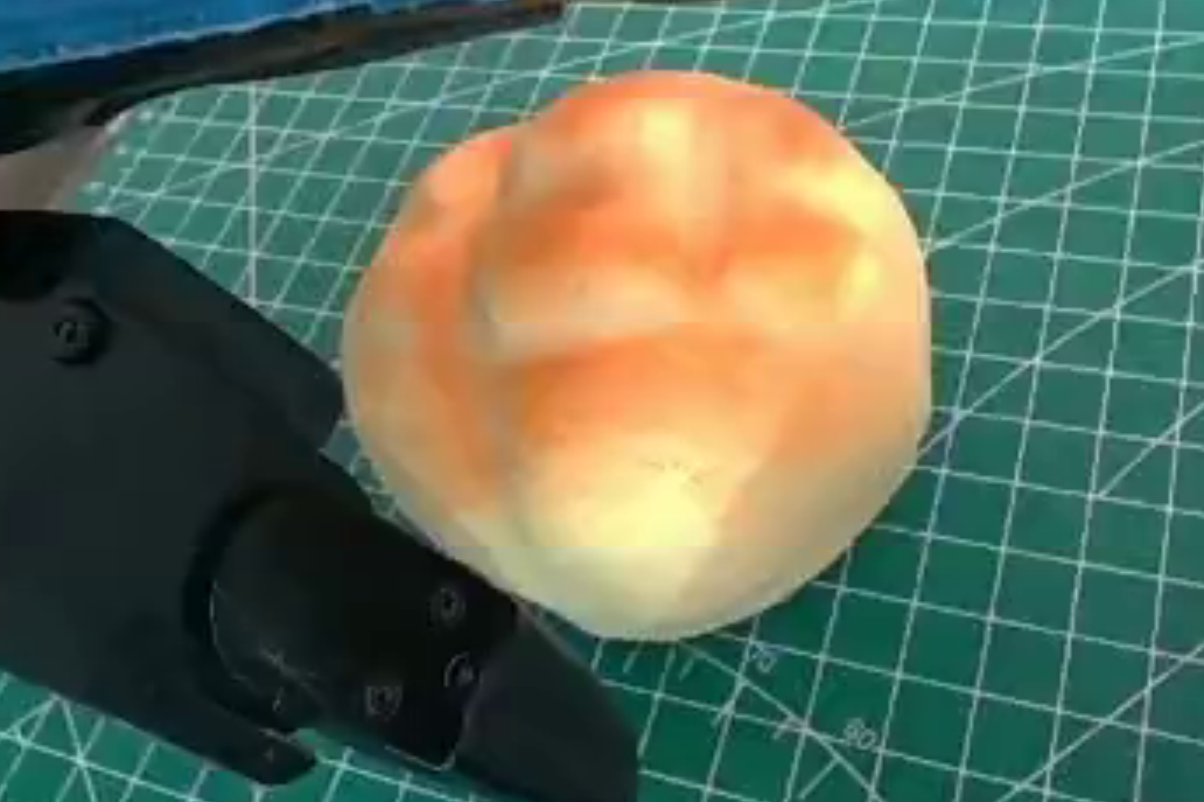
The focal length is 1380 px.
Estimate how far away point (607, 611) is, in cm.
16.3
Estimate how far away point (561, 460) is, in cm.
15.5
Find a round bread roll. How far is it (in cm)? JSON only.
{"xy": [642, 341], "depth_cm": 15.6}
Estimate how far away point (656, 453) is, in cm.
15.3
